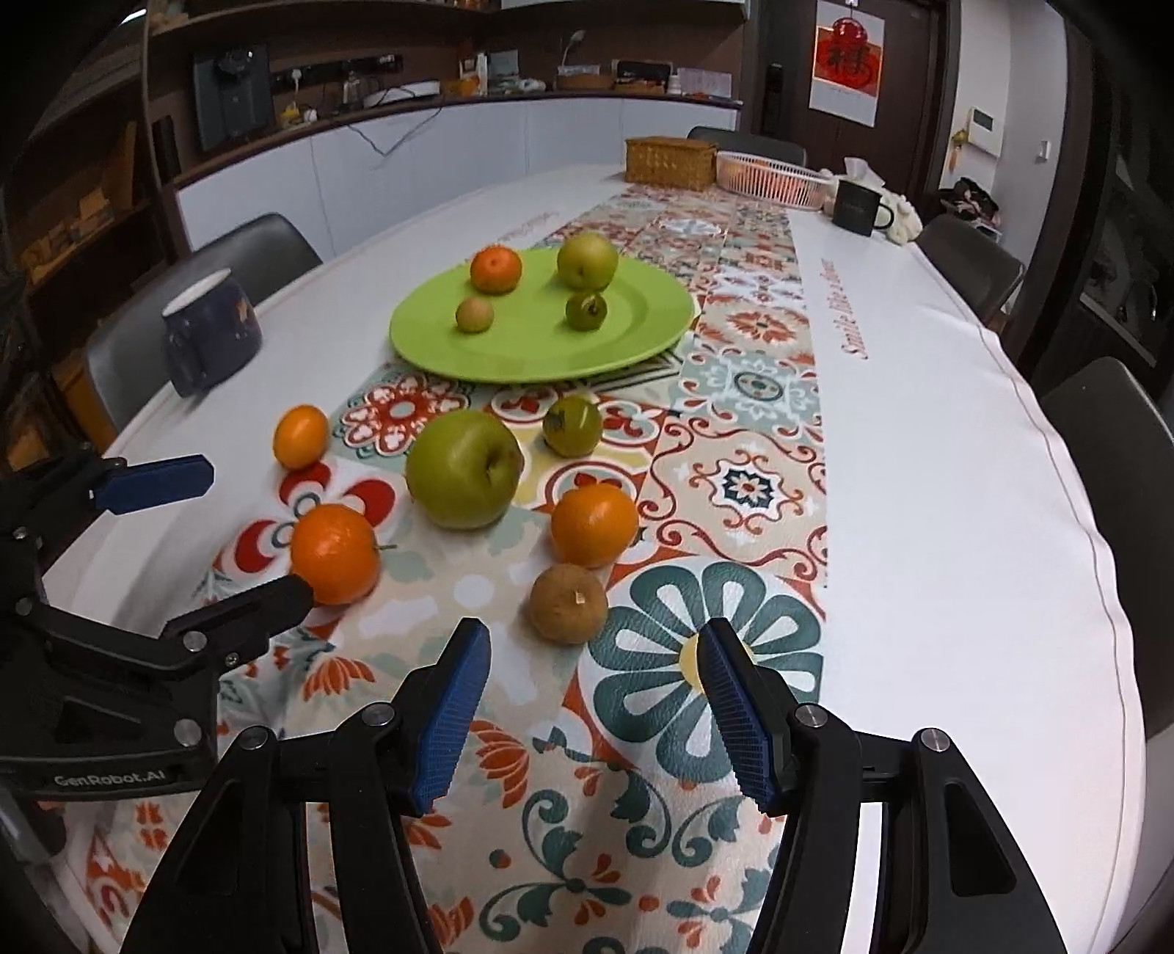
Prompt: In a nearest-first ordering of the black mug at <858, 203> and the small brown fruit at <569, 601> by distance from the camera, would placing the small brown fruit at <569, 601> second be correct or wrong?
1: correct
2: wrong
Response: 2

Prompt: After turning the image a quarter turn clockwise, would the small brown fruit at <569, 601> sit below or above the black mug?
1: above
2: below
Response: 1

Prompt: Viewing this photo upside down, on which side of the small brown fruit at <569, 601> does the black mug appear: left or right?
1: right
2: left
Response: 2

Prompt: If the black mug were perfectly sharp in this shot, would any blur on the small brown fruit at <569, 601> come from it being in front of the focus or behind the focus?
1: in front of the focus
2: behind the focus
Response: 1

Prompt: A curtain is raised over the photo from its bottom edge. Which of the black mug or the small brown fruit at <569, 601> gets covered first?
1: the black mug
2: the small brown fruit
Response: 2

